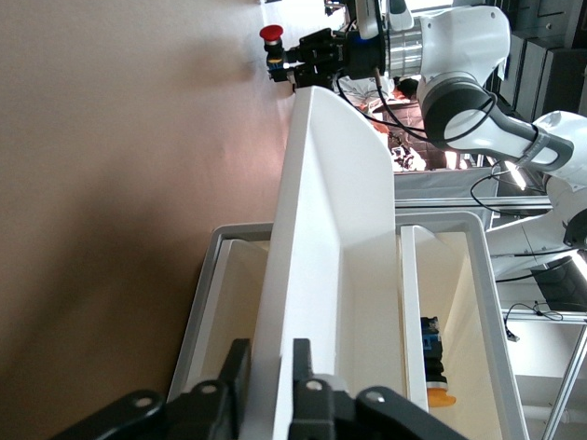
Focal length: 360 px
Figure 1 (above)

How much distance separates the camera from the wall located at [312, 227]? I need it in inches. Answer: 10.9
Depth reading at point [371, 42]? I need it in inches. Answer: 21.6
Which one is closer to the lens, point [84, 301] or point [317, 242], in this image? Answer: point [84, 301]
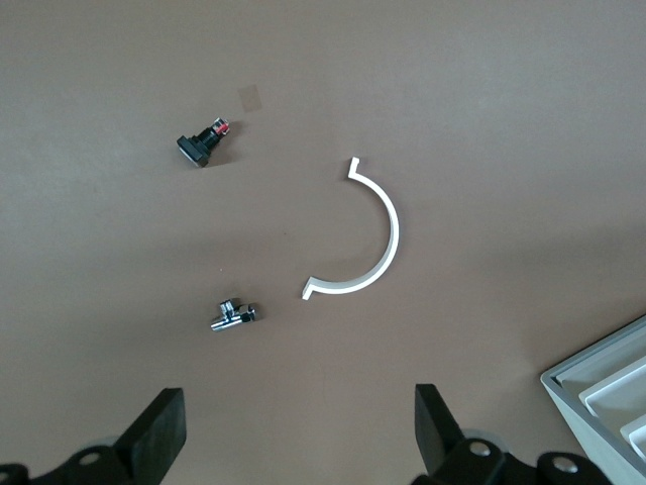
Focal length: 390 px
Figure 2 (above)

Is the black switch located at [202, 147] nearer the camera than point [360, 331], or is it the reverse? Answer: black switch located at [202, 147]
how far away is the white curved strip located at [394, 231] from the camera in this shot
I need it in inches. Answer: 19.9
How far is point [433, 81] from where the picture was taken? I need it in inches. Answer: 18.9
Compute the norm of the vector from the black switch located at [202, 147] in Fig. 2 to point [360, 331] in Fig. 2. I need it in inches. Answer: 12.5
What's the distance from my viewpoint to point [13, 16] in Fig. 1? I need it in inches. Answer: 8.0
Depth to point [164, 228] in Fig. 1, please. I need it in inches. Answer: 13.1
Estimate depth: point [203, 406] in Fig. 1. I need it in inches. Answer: 4.2
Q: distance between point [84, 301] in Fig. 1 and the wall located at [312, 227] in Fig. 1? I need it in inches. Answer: 6.6
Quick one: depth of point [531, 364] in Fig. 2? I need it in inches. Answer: 22.0
